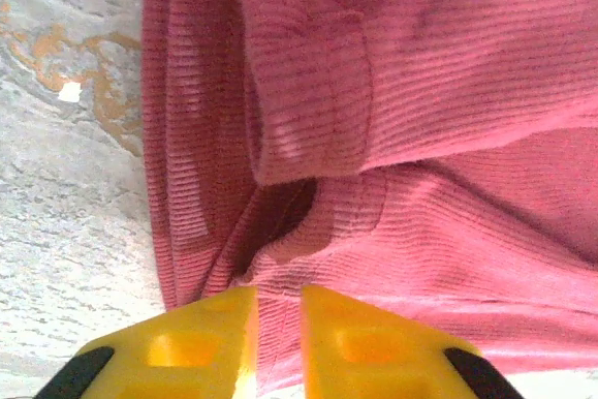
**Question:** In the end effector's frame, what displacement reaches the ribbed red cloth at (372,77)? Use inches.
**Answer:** 0.5 inches to the right / 2.2 inches up / 0.4 inches back.

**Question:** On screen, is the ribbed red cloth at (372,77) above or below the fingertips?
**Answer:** Above.

